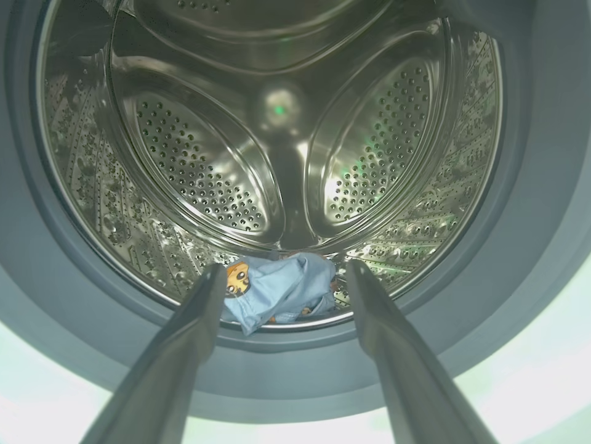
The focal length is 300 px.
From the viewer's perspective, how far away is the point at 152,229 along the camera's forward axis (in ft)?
1.46

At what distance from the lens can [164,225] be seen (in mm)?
476

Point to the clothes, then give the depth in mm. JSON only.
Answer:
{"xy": [285, 290], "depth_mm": 246}

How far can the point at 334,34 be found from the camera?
41.0 cm

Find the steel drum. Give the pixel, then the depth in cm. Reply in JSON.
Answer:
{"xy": [196, 166], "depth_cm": 50.2}

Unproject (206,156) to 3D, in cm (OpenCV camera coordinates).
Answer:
(-14.5, -10.5, 49.6)

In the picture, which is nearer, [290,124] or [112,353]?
[112,353]

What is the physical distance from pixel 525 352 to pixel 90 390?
296 mm

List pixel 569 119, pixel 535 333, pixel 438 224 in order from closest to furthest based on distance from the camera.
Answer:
pixel 569 119
pixel 535 333
pixel 438 224

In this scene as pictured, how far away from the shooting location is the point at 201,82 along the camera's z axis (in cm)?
43.8

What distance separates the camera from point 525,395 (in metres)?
0.21

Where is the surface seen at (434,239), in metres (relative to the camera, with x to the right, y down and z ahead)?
(0.190, 0.024, 0.413)

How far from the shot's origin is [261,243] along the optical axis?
22.00 inches

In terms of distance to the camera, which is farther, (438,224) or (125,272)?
(438,224)

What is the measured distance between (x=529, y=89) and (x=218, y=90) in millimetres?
392

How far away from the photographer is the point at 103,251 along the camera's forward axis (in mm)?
238

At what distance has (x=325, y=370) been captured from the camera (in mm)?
231

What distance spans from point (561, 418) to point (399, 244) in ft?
0.94

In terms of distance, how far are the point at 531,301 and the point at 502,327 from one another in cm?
2.3
